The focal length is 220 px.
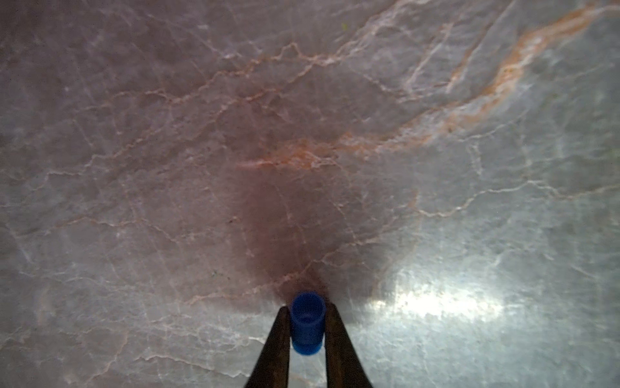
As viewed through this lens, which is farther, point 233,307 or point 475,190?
point 233,307

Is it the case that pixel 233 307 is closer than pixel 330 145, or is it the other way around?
pixel 330 145

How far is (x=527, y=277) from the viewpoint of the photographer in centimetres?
8.4

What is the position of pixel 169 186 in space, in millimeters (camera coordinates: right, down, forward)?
(-61, -3, 96)

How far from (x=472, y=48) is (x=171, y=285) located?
15.3cm

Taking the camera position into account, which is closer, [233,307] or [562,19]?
[562,19]

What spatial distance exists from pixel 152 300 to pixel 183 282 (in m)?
0.022

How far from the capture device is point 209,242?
0.100 meters

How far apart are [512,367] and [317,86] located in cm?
13.5

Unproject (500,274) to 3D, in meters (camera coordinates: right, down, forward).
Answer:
(0.075, 0.030, 0.085)

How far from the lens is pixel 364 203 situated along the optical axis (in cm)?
8.7

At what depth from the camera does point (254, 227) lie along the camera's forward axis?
0.095 m

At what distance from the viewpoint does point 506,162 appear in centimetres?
7.7

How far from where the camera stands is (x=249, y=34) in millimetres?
80

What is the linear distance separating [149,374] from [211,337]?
48 millimetres

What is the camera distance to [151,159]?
95 millimetres

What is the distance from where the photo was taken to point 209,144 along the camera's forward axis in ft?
0.296

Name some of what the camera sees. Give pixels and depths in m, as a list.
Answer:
- tiny bright blue plug-shaped stopper (307, 322): 0.089 m
